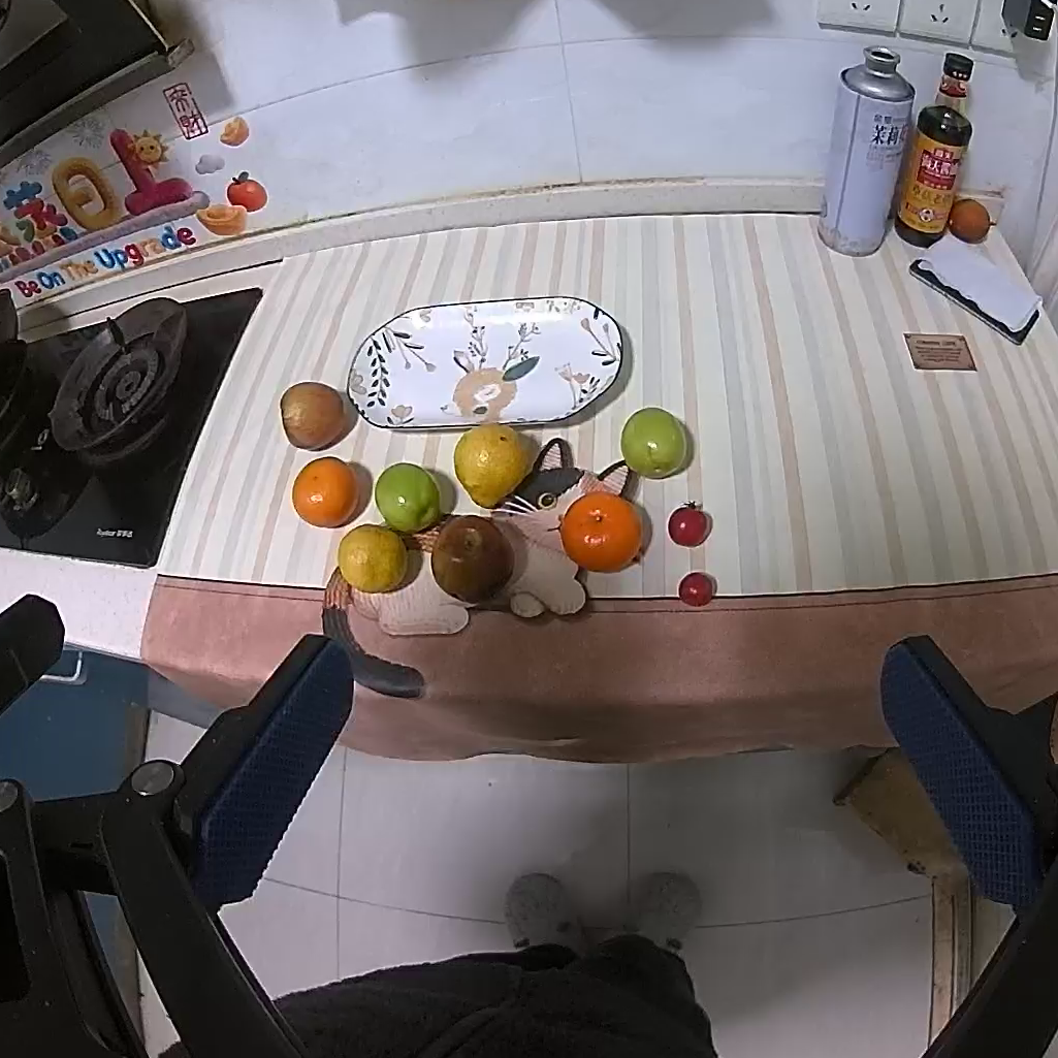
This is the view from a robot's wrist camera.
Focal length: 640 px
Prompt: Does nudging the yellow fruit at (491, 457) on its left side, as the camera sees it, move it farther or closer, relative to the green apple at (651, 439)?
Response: Closer.

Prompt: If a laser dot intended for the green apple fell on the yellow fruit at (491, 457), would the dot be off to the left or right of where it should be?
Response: Left.

